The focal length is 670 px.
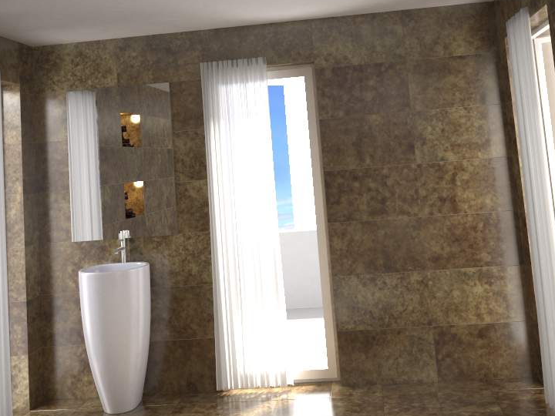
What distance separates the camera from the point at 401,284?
4622mm

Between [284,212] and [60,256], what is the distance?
1610 centimetres

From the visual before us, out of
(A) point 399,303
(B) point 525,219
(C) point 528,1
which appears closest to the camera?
(C) point 528,1

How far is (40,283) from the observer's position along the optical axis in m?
4.94

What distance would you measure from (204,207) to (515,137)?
7.05ft

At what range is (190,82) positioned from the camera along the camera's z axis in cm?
470

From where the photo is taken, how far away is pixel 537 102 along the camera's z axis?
3554 mm

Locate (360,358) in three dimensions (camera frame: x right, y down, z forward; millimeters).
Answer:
(554, 980, 4691)

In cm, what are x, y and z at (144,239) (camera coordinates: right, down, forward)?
(-93, 21, 482)

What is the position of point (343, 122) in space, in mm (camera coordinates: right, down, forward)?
(457, -587, 4585)

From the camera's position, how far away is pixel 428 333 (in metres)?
4.62

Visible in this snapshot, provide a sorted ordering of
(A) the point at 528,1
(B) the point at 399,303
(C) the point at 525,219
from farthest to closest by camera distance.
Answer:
(B) the point at 399,303, (C) the point at 525,219, (A) the point at 528,1

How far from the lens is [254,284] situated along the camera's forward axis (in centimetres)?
470

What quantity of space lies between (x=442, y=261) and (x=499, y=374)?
2.60 feet

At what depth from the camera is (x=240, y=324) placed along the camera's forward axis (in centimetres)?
477

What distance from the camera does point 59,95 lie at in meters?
4.82

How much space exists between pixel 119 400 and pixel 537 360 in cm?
268

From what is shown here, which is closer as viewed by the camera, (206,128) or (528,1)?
(528,1)

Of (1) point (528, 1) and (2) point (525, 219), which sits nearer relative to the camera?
(1) point (528, 1)

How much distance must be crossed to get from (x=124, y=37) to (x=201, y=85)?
26.7 inches

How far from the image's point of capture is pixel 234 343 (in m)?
4.74

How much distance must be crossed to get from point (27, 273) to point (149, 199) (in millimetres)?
946

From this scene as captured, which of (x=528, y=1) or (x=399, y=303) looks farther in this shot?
(x=399, y=303)
